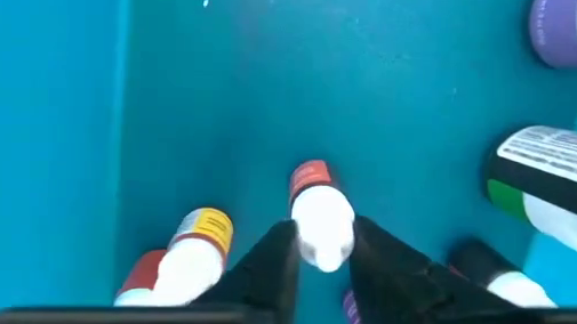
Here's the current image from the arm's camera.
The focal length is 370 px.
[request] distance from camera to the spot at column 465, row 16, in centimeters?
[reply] Maybe 12.5 centimeters.
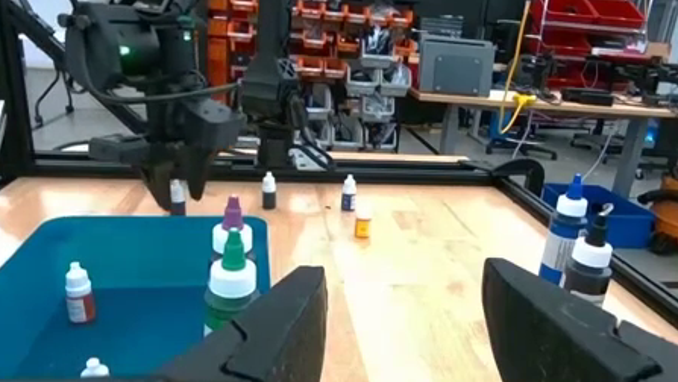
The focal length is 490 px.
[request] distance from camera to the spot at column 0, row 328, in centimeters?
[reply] Maybe 32.6 centimeters.
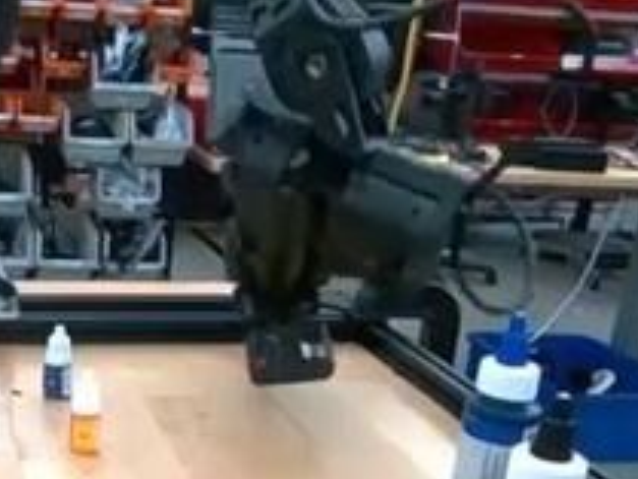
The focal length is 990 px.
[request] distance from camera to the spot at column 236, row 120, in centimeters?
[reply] Maybe 61.1 centimeters.
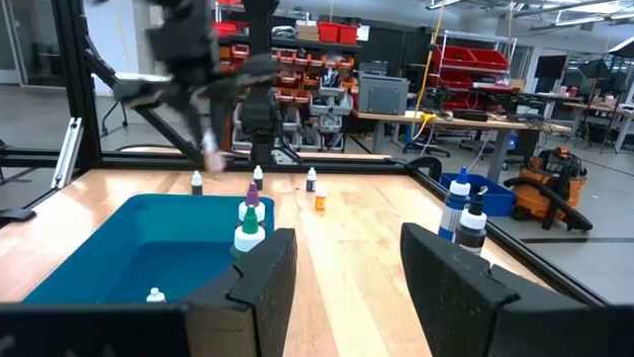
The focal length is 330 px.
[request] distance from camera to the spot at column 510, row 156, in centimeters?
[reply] Maybe 359.9 centimeters.
